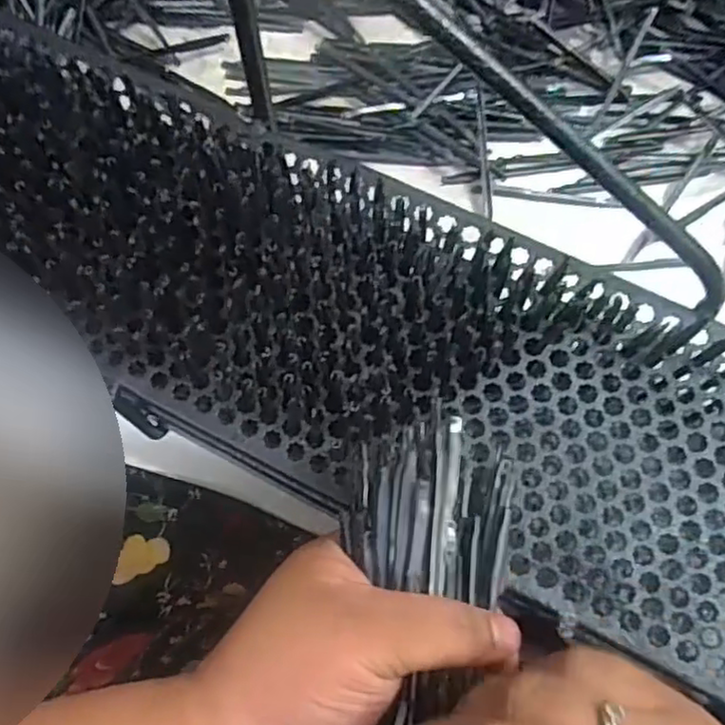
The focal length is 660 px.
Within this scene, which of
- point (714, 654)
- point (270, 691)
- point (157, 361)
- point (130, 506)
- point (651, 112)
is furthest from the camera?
point (651, 112)

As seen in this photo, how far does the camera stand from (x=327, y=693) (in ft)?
0.629

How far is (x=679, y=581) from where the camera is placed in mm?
269

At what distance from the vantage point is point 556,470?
0.939 feet

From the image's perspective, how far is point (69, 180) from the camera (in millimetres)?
304

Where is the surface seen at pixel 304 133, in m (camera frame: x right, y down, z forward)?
(-0.039, -0.135, 0.438)

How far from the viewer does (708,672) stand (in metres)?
0.258

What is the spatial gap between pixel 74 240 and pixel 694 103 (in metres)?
0.351

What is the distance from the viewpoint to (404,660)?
0.657 ft

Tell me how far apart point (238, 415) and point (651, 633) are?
195mm

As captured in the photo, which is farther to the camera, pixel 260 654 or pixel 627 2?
pixel 627 2

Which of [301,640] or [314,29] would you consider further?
[314,29]

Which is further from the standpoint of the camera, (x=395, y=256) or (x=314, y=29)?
(x=314, y=29)

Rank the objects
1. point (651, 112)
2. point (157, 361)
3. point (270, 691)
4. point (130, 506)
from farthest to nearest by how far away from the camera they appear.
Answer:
1. point (651, 112)
2. point (130, 506)
3. point (157, 361)
4. point (270, 691)

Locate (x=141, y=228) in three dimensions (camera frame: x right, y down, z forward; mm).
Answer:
(-98, -55, 295)

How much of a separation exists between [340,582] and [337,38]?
0.365 m

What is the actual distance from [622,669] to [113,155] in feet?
0.943

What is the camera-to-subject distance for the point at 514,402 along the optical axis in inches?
11.69

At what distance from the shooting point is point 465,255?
1.036ft

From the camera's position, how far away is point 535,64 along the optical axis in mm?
432

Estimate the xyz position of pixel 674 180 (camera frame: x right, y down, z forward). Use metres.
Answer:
(0.174, -0.097, 0.425)

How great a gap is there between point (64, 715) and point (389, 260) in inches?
8.90

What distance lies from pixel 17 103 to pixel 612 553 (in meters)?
0.332
